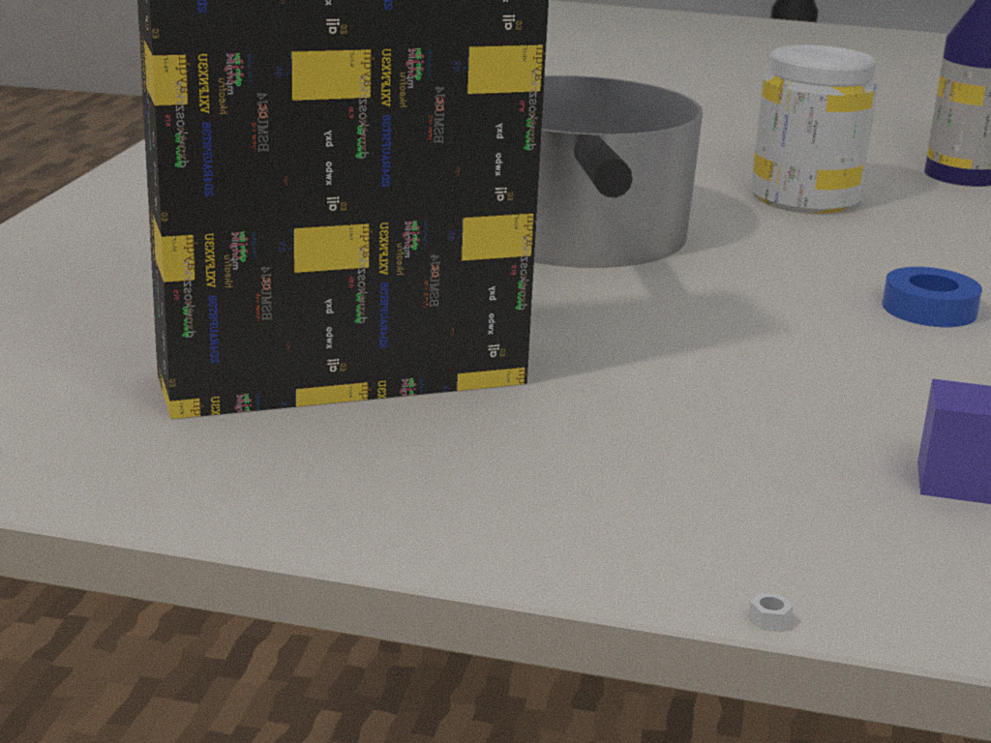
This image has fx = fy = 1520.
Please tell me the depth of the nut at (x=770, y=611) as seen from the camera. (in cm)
64.5 centimetres
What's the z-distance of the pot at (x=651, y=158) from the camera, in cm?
102.7 centimetres
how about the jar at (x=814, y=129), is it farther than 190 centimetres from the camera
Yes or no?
No
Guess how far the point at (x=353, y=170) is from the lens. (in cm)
78.2 centimetres
